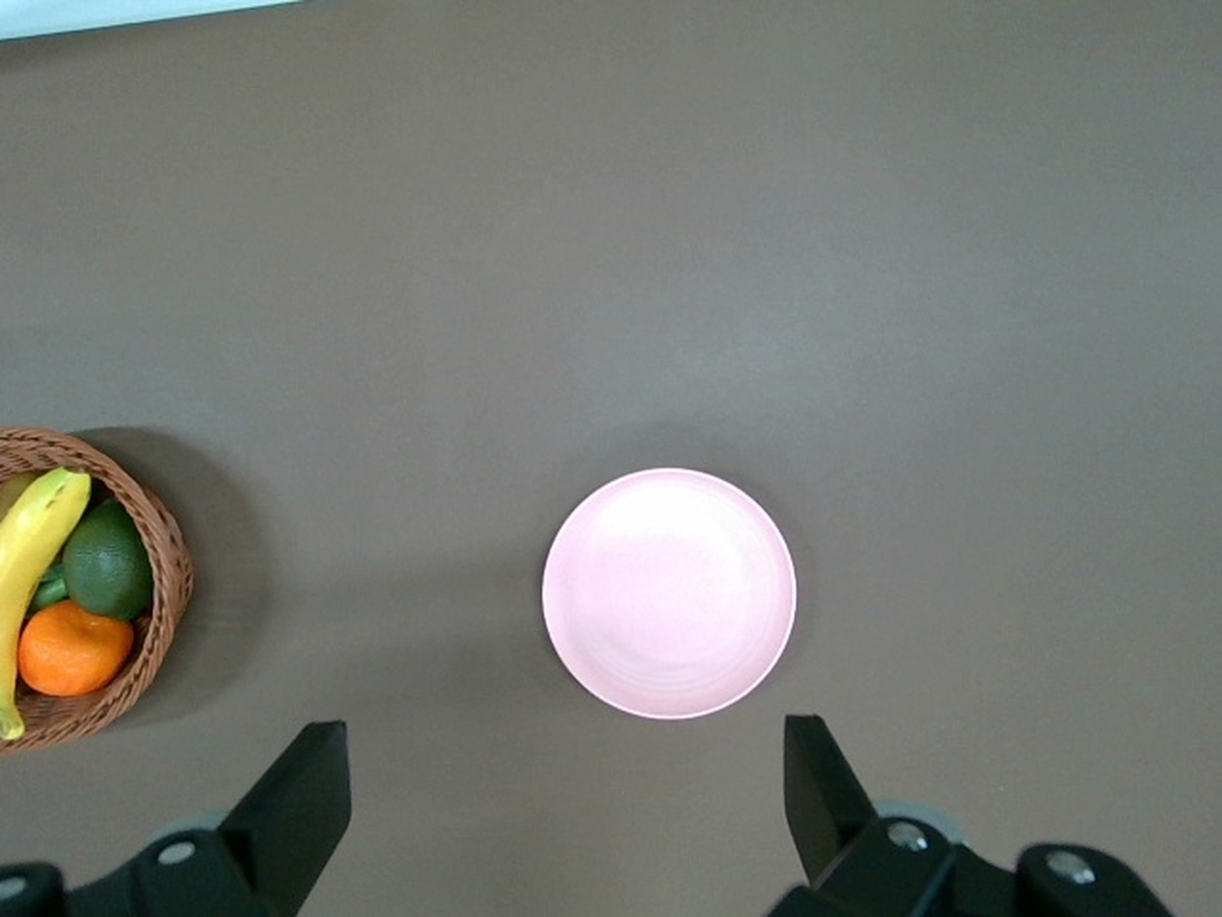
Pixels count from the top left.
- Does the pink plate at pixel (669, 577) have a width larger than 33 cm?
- nope
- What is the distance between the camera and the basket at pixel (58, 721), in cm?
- 56 cm
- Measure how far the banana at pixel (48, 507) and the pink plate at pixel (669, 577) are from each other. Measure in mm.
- 455 mm
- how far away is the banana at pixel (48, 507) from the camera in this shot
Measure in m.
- 0.52 m
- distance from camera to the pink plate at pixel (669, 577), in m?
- 0.59 m
